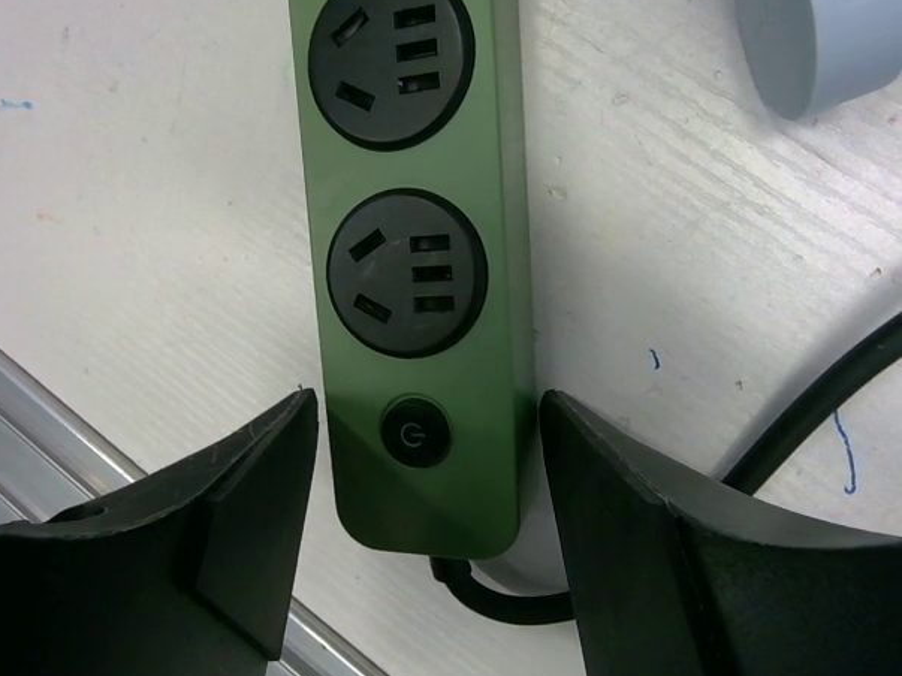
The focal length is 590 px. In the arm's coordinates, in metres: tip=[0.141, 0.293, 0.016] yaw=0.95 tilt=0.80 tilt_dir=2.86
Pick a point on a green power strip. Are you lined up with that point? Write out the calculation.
Green power strip: pixel (400, 160)
Going straight down, the gripper lands at: (429, 406)
Offset right in the picture ≈ 0.001 m
Offset up in the picture ≈ 0.056 m
Picture right, in the arm's axes = (cos(yaw), sin(yaw)) = (cos(0.95), sin(0.95)) = (0.582, 0.813)
Picture up, in the arm's axes = (-sin(yaw), cos(yaw)) = (-0.813, 0.582)
Move = offset right × picture right + offset up × picture up = 0.001 × (0.582, 0.813) + 0.056 × (-0.813, 0.582) = (-0.045, 0.033) m
Goal = tip + move = (0.141, 0.293) + (-0.045, 0.033) = (0.096, 0.326) m
Length of the move = √((-0.045)² + 0.033²) = 0.056 m
Lined up (within 0.02 m)? 0.056 ≥ 0.02, so no
